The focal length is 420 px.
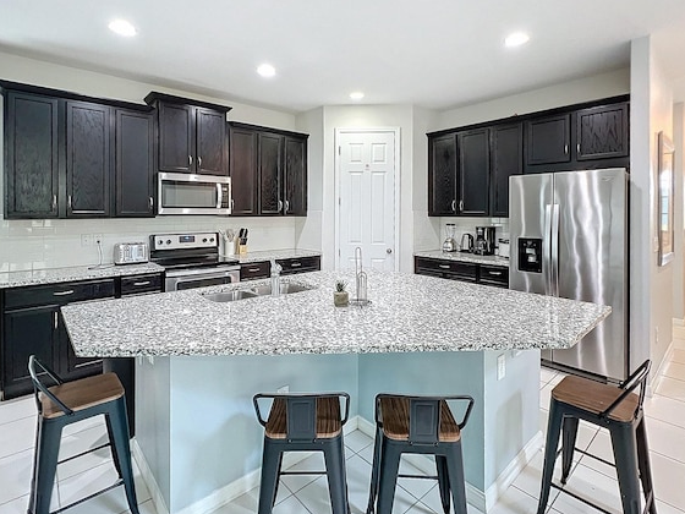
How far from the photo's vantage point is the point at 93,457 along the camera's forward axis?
246 cm

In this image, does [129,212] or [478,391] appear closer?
[478,391]

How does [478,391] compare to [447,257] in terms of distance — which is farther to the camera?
[447,257]

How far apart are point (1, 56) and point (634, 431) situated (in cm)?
498

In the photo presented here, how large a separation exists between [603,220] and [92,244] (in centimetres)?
457

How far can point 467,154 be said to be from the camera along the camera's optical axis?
4850 mm

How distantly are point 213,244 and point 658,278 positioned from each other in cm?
436

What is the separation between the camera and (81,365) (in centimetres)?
351

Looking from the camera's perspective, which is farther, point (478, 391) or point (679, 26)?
point (679, 26)

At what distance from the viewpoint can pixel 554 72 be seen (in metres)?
3.97

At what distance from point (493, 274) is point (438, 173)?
155cm

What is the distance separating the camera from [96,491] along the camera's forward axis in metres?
2.16

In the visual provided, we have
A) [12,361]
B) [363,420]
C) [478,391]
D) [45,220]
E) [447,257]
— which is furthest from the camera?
[447,257]

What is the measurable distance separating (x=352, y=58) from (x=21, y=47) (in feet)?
8.83

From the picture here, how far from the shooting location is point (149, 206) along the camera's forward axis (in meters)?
4.08

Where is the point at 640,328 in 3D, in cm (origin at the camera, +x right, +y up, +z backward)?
(236, -57, -332)

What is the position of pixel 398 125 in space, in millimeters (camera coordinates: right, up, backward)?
(678, 1602, -5082)

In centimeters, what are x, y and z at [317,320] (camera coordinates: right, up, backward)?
(-12, -29, -195)

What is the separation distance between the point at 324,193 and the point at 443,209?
1.48 m

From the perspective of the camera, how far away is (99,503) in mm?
2068

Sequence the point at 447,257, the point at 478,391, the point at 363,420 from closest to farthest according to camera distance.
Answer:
the point at 478,391 → the point at 363,420 → the point at 447,257

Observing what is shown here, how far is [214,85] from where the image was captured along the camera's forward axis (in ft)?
14.3

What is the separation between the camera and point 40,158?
344cm
